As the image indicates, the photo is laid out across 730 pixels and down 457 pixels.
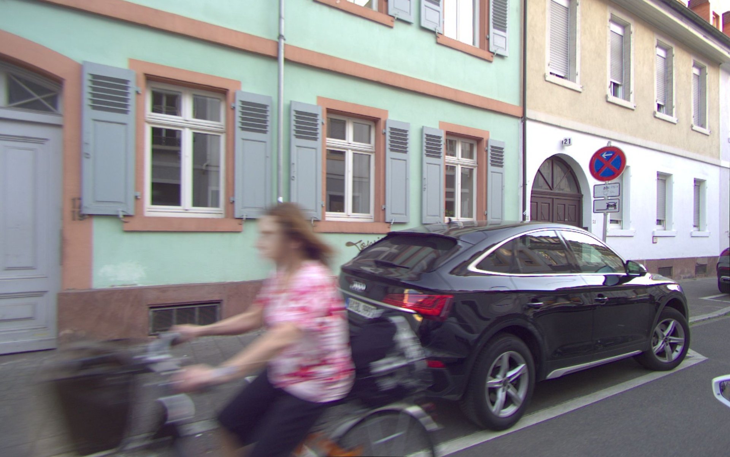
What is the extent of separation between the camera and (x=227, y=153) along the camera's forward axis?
17.5 ft

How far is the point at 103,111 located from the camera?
4572 millimetres

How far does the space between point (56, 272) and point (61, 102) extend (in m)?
1.91

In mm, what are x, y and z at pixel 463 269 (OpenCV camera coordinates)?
(740, 280, 2904)

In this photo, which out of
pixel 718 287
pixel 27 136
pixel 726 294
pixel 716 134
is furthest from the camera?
pixel 716 134

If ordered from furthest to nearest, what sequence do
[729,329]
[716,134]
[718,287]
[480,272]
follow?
[716,134]
[718,287]
[729,329]
[480,272]

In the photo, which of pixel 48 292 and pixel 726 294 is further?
pixel 726 294

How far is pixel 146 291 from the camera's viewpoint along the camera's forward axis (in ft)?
15.8

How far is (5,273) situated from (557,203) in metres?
10.6

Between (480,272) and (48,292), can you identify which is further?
(48,292)

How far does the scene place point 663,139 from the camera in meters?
12.1

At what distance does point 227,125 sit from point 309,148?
124 cm

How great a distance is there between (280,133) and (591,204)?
5.40 meters

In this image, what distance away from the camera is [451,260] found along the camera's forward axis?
2.92m

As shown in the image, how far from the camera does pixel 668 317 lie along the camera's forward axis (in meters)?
4.37

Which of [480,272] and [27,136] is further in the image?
[27,136]

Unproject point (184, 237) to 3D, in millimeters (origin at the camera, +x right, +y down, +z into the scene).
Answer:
(-2475, 79, 5066)

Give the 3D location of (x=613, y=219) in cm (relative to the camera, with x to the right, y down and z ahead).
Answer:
(735, -35, 1119)

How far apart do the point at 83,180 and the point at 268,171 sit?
2258 millimetres

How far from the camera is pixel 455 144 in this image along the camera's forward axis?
25.6 feet

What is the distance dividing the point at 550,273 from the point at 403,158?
3.93 m

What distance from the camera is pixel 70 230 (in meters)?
4.46

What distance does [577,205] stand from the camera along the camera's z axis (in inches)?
398
